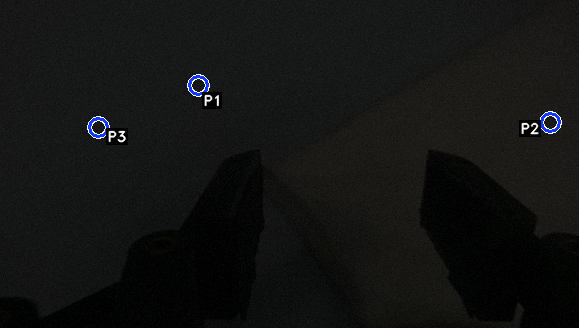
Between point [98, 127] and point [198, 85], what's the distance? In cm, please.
about 4.5cm

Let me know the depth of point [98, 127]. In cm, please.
about 15.6cm

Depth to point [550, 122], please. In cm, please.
about 17.4cm

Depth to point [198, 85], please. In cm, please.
about 17.0cm

